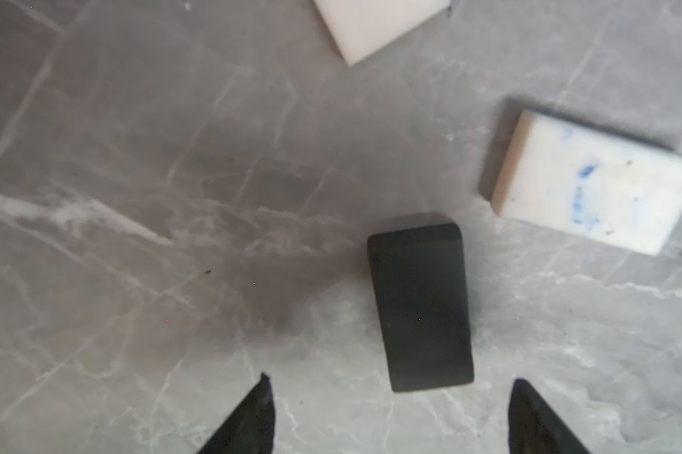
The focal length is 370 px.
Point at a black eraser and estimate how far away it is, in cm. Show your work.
Position in the image: (417, 306)
Edges: (412, 227), (436, 388)
Span in the image = √((436 − 412)² + (388 − 227)²) = 163 px
Actual span ≈ 4.6 cm
Distance from the camera = focal length × actual span / span in the image = 370 × 4.6 / 163 = 10.4 cm
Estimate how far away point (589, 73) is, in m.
0.089
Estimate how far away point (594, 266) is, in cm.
10.6
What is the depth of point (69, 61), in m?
0.086
